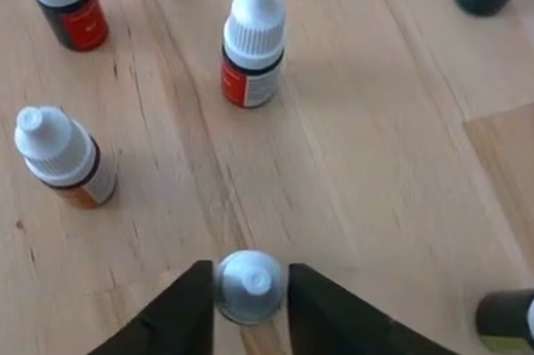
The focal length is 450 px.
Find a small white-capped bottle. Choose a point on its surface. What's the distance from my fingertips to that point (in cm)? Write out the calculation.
Where the fingertips would meet: pixel (259, 286), depth ≈ 11.0 cm
Small white-capped bottle: pixel (247, 287), depth ≈ 9.7 cm
Forward = object depth - fingertip depth = 9.7 - 11.0 = -1.3 cm
Right of the fingertips ≈ -0.4 cm
Down from the fingertips ≈ -0.2 cm
Distance = √(forward² + right² + down²) = √((-1.3)² + (-0.4)² + (-0.2)²) = 1.4 cm
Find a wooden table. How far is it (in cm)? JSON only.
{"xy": [394, 150], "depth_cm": 14.7}
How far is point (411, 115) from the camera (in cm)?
15.1
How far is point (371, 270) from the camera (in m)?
0.138
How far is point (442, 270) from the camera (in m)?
0.137
